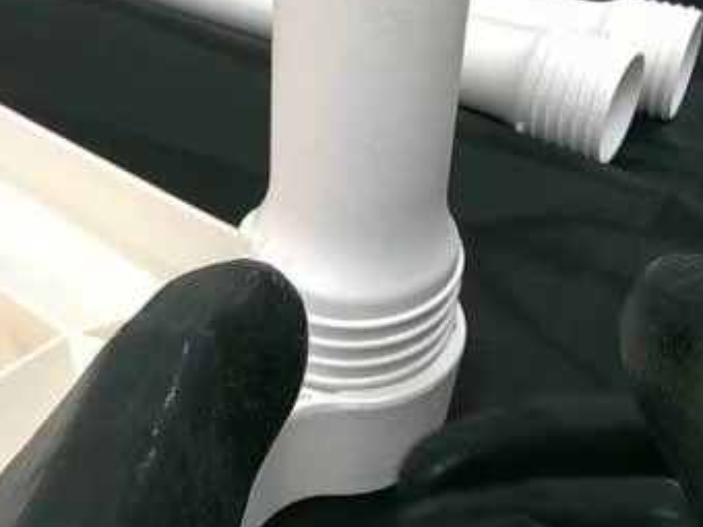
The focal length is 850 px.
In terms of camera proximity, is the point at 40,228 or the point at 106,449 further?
the point at 40,228

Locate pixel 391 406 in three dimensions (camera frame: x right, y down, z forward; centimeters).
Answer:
(1.0, 3.3, 19.9)

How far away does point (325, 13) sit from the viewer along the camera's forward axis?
0.161 metres

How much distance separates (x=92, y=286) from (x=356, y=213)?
11.5cm

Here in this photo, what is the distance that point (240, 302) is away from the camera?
3.24 inches

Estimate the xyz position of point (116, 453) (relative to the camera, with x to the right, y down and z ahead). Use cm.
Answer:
(-1.8, 1.4, 6.5)

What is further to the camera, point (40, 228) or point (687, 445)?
point (40, 228)

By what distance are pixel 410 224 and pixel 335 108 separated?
33 mm

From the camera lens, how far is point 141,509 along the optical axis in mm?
62

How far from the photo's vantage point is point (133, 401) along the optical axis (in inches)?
2.70

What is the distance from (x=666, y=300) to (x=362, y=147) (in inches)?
3.76

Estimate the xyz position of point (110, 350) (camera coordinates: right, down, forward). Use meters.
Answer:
(-0.022, 0.008, 0.079)

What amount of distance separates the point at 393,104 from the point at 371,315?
4.9cm

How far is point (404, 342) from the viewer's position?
0.195 metres

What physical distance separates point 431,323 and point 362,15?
0.243 feet

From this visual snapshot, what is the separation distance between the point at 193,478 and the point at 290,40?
11.9 cm

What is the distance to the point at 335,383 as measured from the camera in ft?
0.652

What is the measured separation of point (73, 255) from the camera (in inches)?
10.79

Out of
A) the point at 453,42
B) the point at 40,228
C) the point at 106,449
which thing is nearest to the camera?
the point at 106,449

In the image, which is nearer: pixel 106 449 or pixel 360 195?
pixel 106 449

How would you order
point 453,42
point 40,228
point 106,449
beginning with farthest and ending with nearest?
1. point 40,228
2. point 453,42
3. point 106,449

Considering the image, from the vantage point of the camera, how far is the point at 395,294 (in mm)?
192

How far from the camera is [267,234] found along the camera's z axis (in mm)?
200
